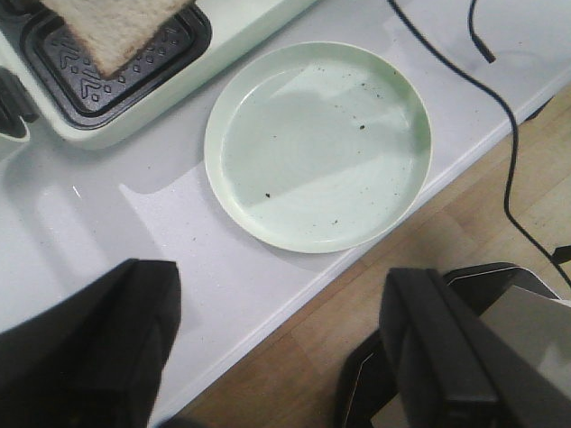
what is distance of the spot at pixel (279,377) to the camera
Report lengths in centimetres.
about 107.1 centimeters
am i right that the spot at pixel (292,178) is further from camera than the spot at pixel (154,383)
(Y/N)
Y
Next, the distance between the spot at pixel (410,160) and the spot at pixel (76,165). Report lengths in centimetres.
about 29.1 centimeters
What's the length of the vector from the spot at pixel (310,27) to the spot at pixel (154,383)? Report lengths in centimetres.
about 37.9 centimeters
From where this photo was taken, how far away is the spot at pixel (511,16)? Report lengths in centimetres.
about 39.1 centimeters
